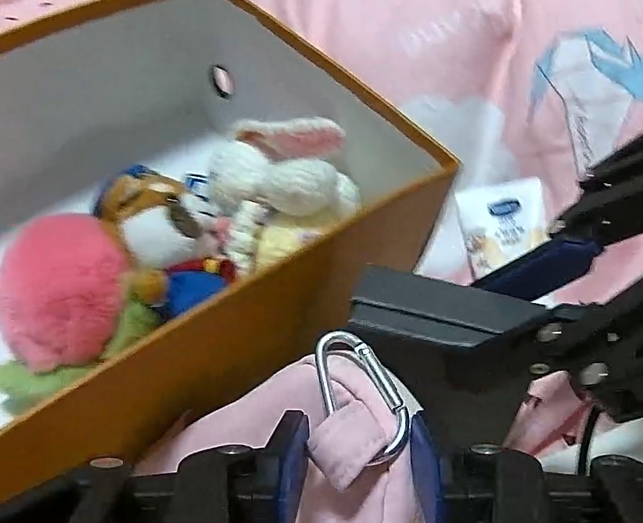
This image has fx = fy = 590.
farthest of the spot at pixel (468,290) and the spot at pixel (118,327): The spot at pixel (118,327)
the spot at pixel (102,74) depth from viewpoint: 339 mm
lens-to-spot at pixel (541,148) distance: 369 mm
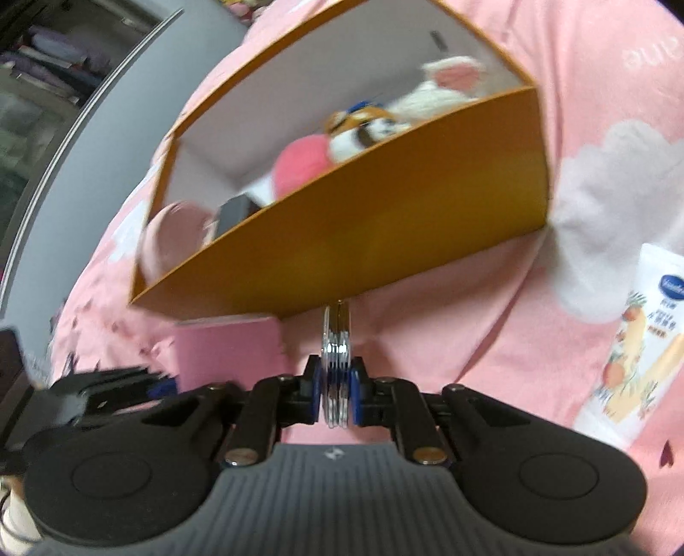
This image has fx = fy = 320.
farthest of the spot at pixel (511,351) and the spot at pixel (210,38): The spot at pixel (210,38)
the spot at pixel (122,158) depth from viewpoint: 1184 mm
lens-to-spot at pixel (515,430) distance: 58 mm
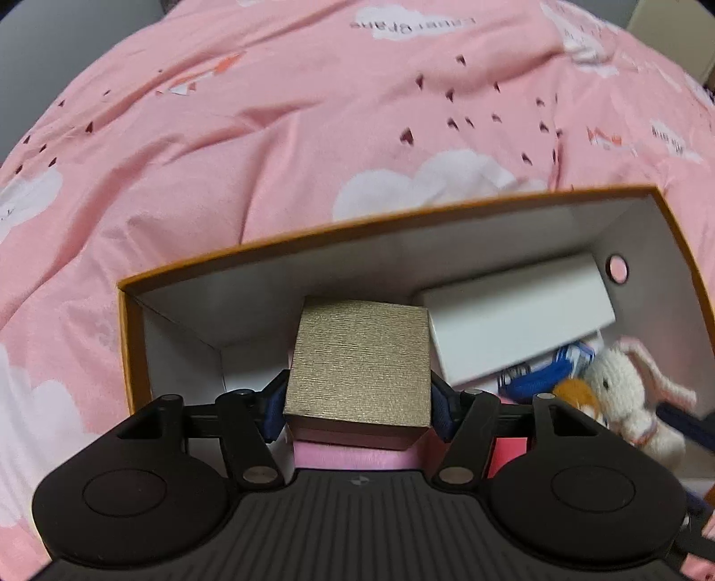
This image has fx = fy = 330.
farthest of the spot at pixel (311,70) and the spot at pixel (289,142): The spot at pixel (311,70)
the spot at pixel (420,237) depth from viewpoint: 136 mm
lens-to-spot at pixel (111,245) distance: 155 mm
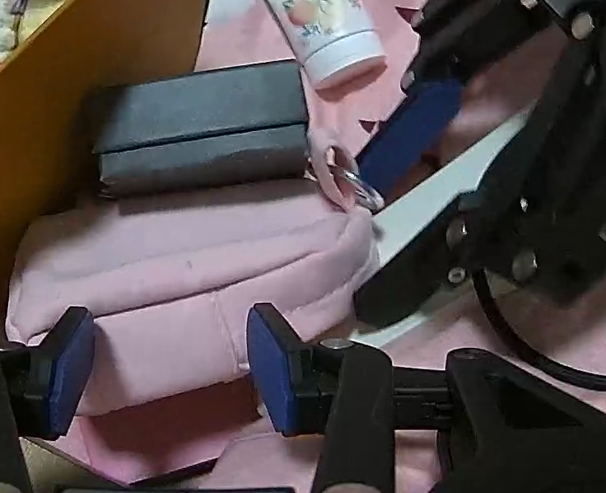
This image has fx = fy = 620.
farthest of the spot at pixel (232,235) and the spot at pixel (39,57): The spot at pixel (232,235)
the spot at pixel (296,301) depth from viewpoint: 177 mm
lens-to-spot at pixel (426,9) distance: 213 mm
